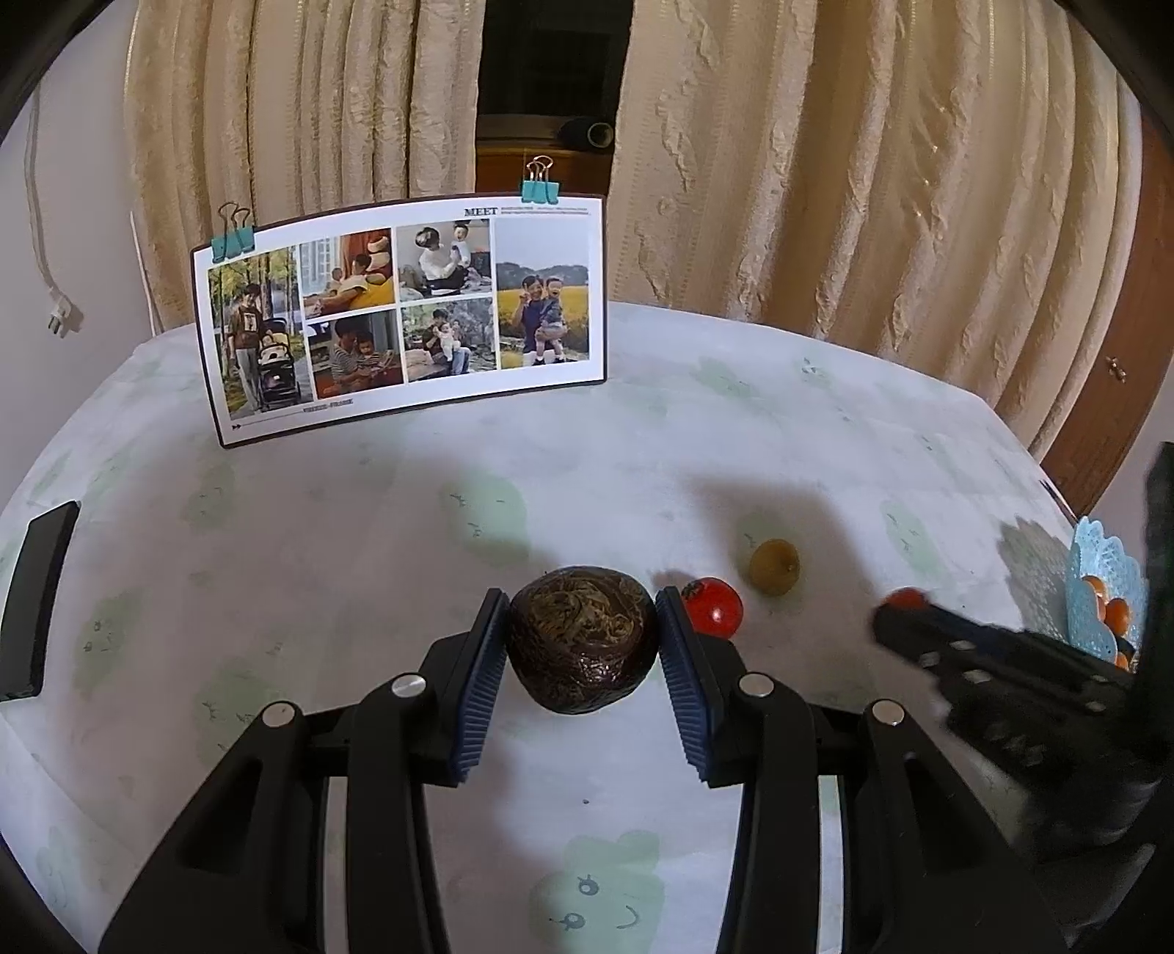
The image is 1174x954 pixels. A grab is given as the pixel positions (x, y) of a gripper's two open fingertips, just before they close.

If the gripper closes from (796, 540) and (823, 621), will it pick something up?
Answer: No

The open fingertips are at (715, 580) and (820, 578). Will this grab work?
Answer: Yes

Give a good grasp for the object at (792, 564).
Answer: [[732, 550], [806, 601]]

